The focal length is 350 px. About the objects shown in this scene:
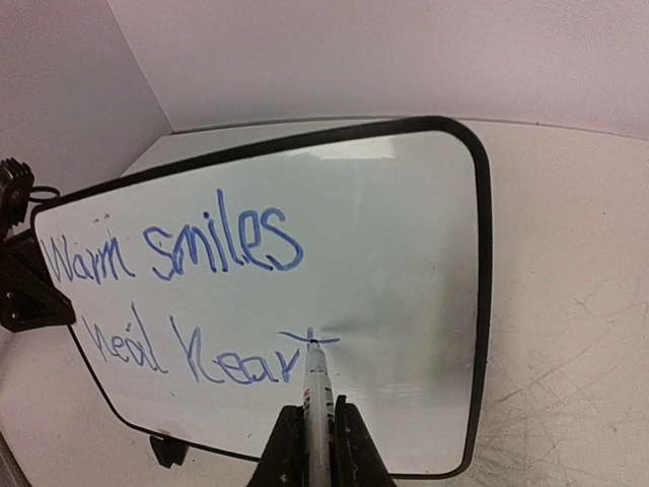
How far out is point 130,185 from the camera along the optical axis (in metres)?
0.169

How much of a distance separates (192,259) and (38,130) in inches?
26.55

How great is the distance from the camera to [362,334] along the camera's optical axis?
15.8cm

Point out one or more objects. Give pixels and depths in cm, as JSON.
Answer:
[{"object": "marker", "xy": [317, 391], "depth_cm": 10.6}]

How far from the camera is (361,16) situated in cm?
46.1

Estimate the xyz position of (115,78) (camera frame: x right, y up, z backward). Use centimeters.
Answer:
(-48.2, 40.2, -67.3)

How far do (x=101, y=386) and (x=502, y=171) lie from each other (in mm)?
489

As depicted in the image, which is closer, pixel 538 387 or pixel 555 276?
pixel 538 387

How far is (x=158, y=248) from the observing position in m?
0.177

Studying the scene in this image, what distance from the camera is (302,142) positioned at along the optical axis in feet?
0.445

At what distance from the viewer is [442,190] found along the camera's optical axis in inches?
4.97

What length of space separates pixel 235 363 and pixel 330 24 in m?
0.529

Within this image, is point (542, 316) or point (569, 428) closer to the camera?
point (569, 428)

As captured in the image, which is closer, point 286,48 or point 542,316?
point 542,316

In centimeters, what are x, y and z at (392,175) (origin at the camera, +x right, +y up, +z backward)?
(2.9, 2.8, -13.0)

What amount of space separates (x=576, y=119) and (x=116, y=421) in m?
0.742

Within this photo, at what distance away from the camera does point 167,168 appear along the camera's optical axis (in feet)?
0.519

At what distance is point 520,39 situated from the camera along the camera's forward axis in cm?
38.0
